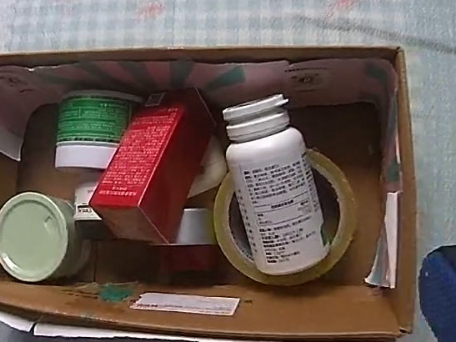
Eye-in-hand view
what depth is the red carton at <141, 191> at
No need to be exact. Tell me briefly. Estimated at 0.30 m.
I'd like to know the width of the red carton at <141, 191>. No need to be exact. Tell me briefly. Approximately 0.06 m.
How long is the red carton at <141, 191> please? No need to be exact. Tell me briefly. close to 0.11 m
